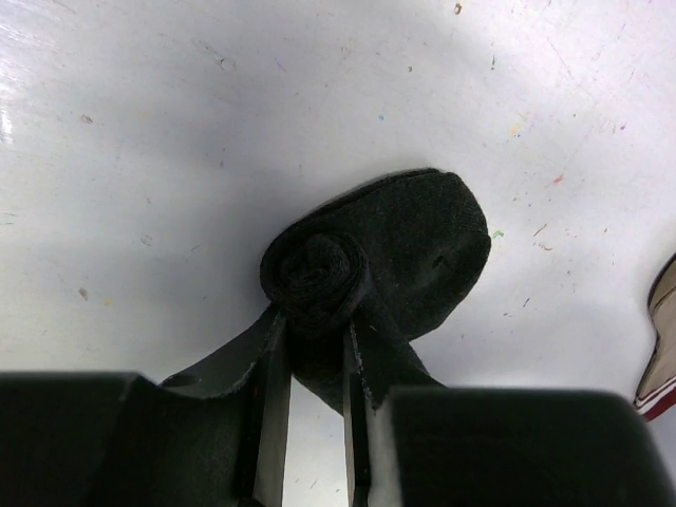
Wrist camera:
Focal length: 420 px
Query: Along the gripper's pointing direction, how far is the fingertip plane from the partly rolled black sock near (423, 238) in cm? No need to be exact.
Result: 2
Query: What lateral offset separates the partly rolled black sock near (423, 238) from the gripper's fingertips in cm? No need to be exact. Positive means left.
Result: -4
